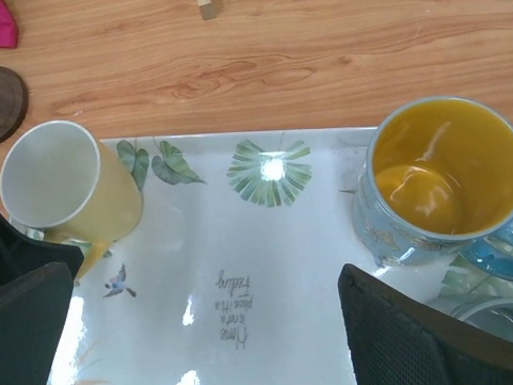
If this photo were mirrored horizontally, on which side of the blue butterfly mug would the gripper appear, left or right?
=> right
Would pushing the blue butterfly mug toward the gripper mean moving it leftward in the camera's view?
=> yes
